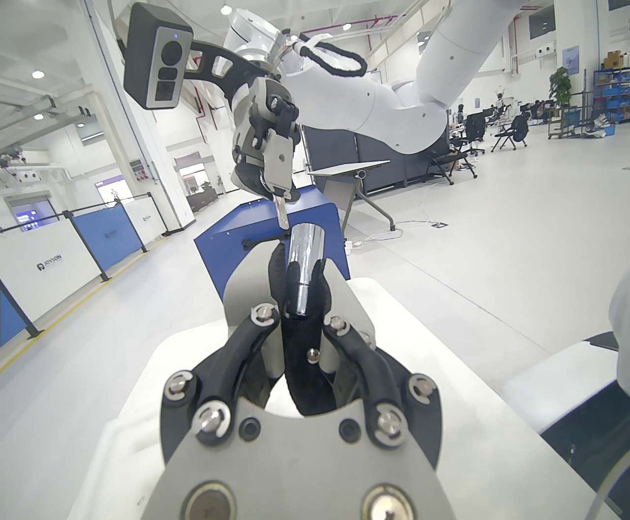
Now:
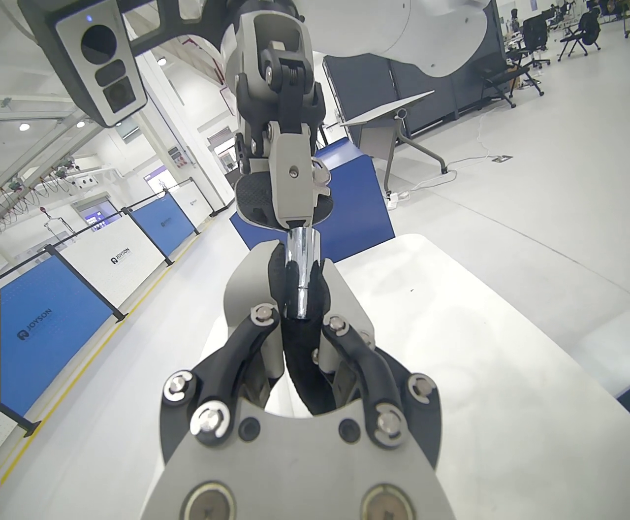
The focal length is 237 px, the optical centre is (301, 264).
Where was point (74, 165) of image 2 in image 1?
[20, 157]
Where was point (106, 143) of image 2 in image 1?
[62, 141]
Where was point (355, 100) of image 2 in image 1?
[323, 154]
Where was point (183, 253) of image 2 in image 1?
[123, 270]
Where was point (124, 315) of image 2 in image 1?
[39, 331]
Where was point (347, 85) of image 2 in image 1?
[317, 140]
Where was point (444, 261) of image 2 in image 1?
[394, 304]
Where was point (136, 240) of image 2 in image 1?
[71, 248]
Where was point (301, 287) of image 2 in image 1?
moved
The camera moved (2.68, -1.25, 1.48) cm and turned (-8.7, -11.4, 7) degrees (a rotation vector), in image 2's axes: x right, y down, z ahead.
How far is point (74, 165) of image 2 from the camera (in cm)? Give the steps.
Same point in image 1: (20, 157)
Lens distortion: too large to triangulate
Depth ≈ 490.1 cm
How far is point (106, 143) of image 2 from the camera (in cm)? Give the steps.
Same point in image 1: (62, 141)
Lens distortion: too large to triangulate
Depth ≈ 520.4 cm
